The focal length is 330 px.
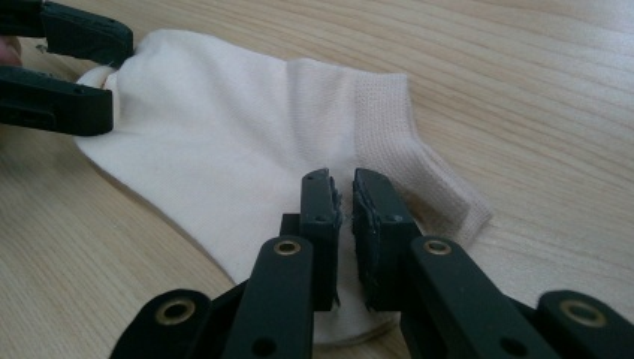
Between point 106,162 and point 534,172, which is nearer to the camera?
point 534,172

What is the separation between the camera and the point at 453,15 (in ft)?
0.489

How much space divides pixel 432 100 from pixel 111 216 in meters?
0.144

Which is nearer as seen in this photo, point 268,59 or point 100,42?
point 268,59

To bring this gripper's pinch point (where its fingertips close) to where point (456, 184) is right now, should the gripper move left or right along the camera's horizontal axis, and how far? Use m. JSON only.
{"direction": "right", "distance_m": 0.030}

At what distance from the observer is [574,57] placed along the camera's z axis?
124 millimetres

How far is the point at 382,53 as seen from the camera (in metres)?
0.148

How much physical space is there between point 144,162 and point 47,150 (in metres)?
0.087

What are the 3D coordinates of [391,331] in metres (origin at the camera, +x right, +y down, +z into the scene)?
(0.019, 0.039, 0.083)

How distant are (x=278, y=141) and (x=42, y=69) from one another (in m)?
0.201

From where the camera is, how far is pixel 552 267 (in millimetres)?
94

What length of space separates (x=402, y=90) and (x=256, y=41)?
0.096m

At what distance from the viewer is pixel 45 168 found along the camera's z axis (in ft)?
0.538

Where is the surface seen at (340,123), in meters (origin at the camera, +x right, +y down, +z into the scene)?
(0.007, -0.017, 0.102)

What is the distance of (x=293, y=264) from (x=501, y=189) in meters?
0.081

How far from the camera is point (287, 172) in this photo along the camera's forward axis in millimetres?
106

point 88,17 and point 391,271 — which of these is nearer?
point 391,271

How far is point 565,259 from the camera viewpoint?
0.309 feet

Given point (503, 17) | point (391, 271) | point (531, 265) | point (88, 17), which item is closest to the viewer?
point (391, 271)

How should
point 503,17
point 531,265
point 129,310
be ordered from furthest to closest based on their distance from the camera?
point 503,17
point 129,310
point 531,265

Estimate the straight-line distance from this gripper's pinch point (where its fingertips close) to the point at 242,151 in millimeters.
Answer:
39

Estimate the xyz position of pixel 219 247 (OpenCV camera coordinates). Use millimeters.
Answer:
(-30, 21, 100)

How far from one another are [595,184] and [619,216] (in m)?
0.011

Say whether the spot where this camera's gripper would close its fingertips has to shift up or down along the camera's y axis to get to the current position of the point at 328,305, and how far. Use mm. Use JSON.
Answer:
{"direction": "down", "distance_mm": 22}

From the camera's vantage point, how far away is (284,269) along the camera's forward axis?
0.200 ft

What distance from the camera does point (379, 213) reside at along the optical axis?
74mm

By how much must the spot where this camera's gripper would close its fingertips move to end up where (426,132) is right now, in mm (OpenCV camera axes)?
(33, -24, 12)
